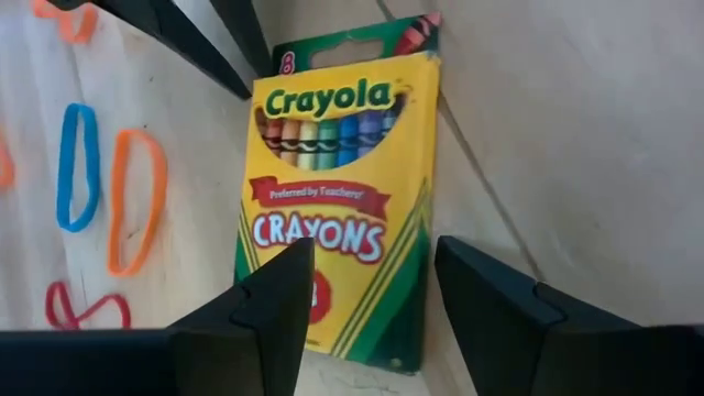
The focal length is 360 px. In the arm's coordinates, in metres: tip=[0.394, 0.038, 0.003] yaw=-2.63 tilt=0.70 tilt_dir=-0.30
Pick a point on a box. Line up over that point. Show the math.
Box: pixel (334, 220)
Where the gripper would land: (387, 256)
Gap right in the image ≈ -0.019 m
Gap up in the image ≈ 0.012 m
Image right, in the arm's axes = (cos(yaw), sin(yaw)) = (cos(-2.63), sin(-2.63)) = (-0.872, -0.490)
Image up, in the arm's axes = (-sin(yaw), cos(yaw)) = (0.490, -0.872)
Move = gap right × image right + gap up × image up = -0.019 × (-0.872, -0.490) + 0.012 × (0.490, -0.872) = (0.022, -0.001) m
New position = tip + move = (0.394, 0.038) + (0.022, -0.001) = (0.416, 0.037) m
Distance to move = √(0.022² + (-0.001)²) = 0.022 m
Lined up to begin with (within 0.02 m)? 0.022 ≥ 0.02, so no
